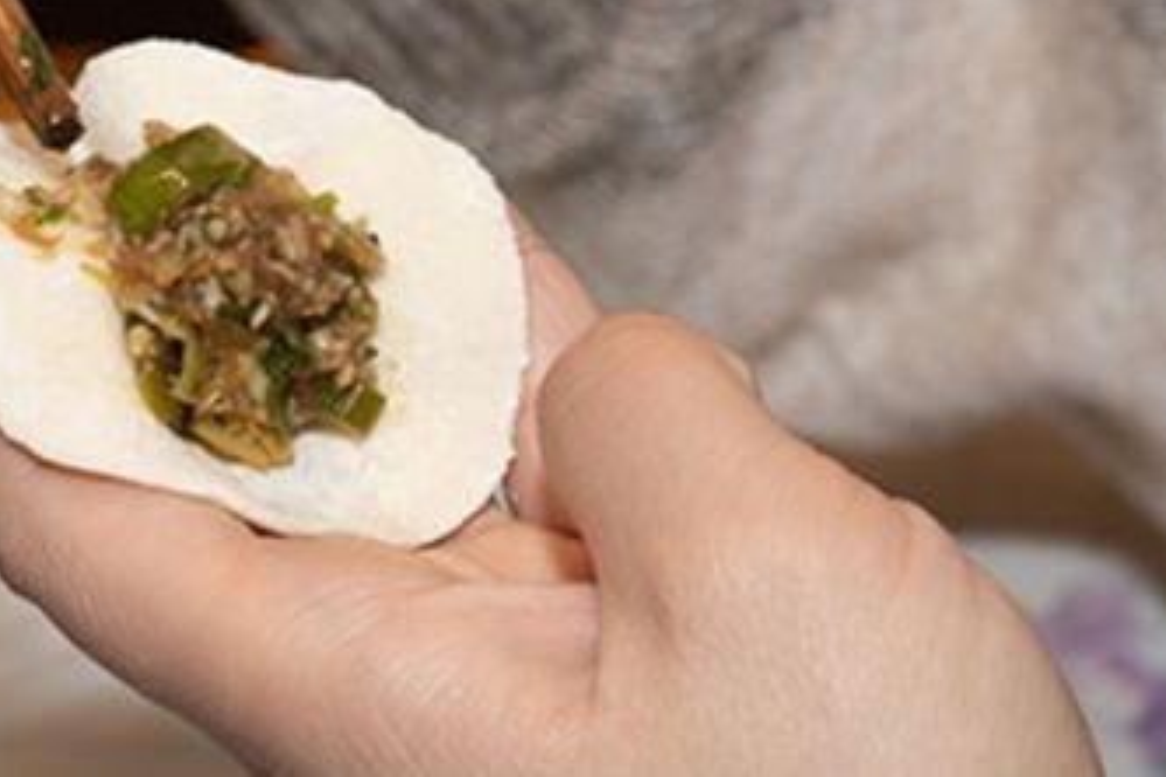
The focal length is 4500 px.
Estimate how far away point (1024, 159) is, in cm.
72.7
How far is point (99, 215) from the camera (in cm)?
57.3
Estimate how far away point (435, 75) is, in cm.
75.6
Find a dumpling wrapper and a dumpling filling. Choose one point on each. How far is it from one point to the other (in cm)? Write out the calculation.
Dumpling wrapper: pixel (75, 316), depth ≈ 56.7 cm
Dumpling filling: pixel (229, 292), depth ≈ 55.8 cm
Difference across the image ≈ 2.0 cm
Depth difference = 56.7 − 55.8 = 0.9 cm
Straight-line distance = √(difference across the image² + depth difference²) = √(2.0² + 0.9²) = 2.2 cm
